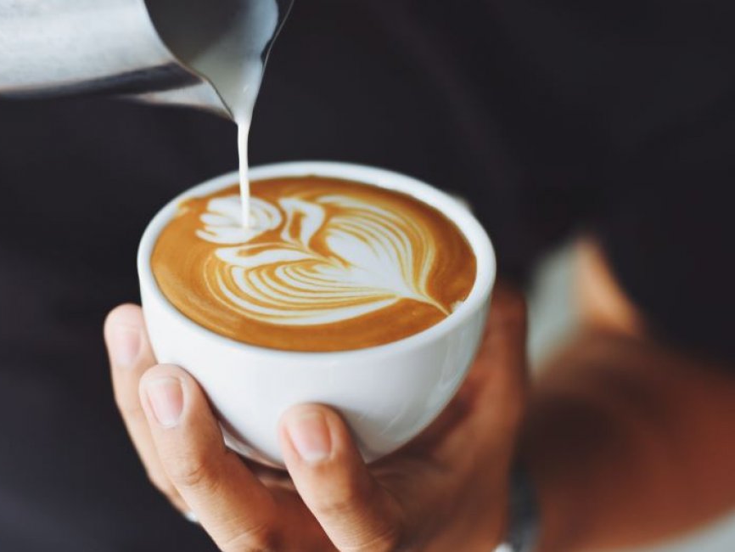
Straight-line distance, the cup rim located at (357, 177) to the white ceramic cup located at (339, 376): 11.1 centimeters.
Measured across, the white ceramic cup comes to 9.0 centimeters.
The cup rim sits 45.3 centimeters from the camera.
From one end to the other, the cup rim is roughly 11.1 centimeters.
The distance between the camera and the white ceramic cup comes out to 36.1 centimeters.
